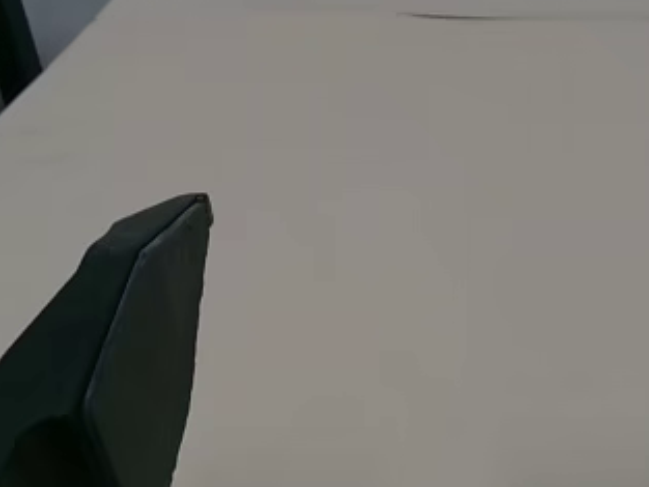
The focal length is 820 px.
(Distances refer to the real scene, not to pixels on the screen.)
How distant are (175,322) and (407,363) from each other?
0.14 meters

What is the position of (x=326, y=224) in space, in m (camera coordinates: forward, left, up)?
(0.306, -0.001, 0.007)

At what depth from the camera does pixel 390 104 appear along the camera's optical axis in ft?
1.23

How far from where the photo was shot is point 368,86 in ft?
1.29

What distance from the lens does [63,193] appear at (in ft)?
1.12

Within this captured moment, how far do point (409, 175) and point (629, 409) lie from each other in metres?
0.14

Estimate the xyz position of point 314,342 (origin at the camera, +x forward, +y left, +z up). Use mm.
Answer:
(257, 3, -30)

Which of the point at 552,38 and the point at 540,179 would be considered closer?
the point at 540,179

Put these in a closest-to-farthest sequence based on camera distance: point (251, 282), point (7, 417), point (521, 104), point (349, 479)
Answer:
point (7, 417), point (349, 479), point (251, 282), point (521, 104)

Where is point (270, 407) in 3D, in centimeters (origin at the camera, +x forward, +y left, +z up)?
(23.8, 1.5, -4.6)

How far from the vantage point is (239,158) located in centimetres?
35.0

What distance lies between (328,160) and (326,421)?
0.14m

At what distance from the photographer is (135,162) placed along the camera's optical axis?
1.165 ft

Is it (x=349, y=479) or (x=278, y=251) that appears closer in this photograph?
(x=349, y=479)

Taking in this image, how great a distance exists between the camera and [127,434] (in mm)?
93

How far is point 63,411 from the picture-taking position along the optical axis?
83 millimetres

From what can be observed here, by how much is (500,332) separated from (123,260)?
17.2 centimetres

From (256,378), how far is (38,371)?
0.16 meters

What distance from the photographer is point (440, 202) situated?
31.2 centimetres

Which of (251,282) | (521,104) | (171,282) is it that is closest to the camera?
(171,282)

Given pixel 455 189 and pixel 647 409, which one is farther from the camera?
pixel 455 189

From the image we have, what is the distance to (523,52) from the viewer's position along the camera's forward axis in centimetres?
40.8
